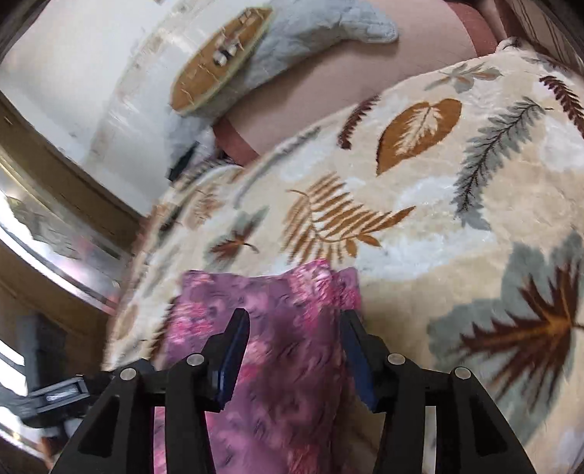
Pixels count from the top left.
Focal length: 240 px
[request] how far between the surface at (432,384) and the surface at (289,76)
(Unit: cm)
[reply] About 50.2 cm
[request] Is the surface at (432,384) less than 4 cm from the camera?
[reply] No
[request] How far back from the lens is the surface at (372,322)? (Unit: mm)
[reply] About 154 mm
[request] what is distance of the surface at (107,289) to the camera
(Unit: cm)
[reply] About 81.2 cm
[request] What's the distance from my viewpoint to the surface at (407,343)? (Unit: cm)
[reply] About 13.0 cm
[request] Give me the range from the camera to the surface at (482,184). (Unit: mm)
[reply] About 154 mm
